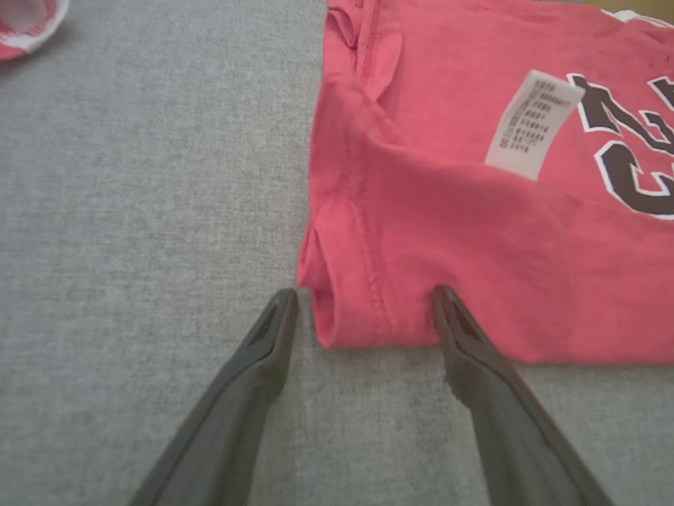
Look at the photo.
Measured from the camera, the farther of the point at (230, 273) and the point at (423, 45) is the point at (423, 45).
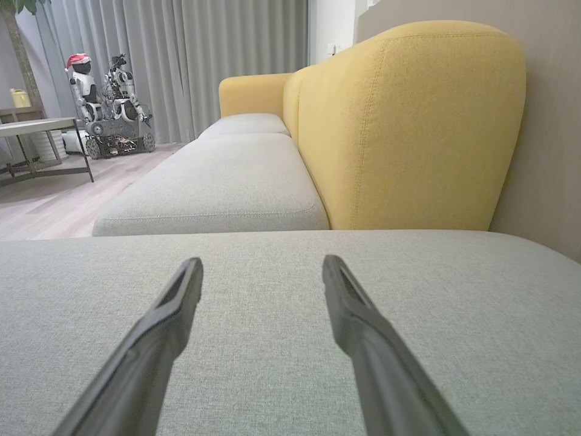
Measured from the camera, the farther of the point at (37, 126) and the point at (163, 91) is the point at (163, 91).
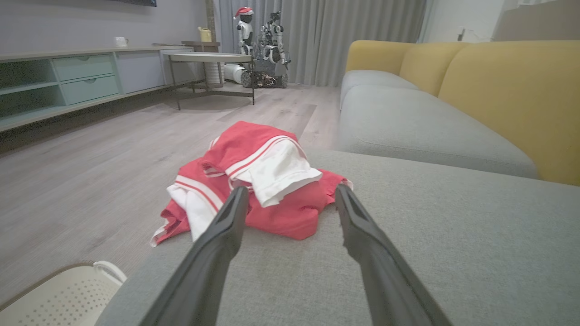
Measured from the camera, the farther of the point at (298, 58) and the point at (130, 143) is the point at (298, 58).
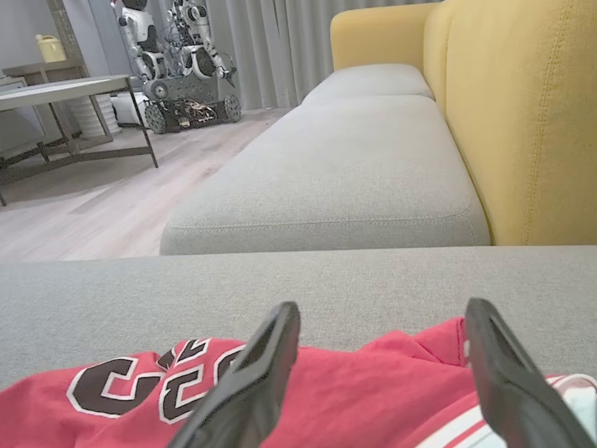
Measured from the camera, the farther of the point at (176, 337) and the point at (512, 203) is the point at (512, 203).
